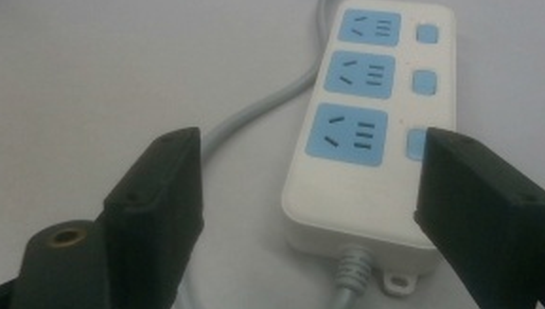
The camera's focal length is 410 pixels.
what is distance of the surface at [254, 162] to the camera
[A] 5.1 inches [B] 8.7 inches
[B]

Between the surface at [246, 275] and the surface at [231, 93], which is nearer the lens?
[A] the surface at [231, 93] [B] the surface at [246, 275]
[B]

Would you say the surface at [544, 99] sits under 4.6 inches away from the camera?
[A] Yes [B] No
[B]

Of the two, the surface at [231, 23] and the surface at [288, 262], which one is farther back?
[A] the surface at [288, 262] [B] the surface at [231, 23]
[B]

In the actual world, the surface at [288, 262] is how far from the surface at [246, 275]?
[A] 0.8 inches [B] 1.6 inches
[A]

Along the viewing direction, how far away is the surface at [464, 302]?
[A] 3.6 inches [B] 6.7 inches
[B]

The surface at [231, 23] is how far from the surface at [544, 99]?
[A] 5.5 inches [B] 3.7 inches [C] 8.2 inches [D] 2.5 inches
[C]

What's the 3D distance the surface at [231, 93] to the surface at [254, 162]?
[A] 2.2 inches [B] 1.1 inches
[A]

